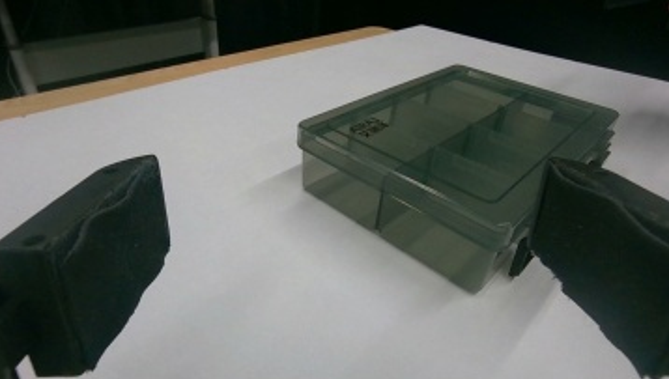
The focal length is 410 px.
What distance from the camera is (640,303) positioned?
68 millimetres

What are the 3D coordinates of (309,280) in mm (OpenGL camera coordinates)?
(-13, -46, -203)

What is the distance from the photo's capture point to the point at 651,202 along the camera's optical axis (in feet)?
0.237

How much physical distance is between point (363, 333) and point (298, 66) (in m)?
0.373

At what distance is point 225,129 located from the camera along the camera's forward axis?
0.332m

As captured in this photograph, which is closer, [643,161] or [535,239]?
[535,239]

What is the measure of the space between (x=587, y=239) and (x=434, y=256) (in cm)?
13.6

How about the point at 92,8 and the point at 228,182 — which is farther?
the point at 92,8

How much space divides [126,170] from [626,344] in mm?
98

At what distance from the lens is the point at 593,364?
0.578 ft

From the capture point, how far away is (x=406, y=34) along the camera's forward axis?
66.6 centimetres

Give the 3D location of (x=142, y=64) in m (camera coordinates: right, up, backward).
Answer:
(-0.833, 0.543, -1.728)

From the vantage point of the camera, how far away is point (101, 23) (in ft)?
5.594

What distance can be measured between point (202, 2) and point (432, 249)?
6.210 feet

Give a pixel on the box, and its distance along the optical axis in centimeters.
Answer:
(453, 157), 23.6 centimeters

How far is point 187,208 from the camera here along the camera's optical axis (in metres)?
0.244

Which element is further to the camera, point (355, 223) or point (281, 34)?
point (281, 34)

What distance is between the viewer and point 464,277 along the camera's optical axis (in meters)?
0.203
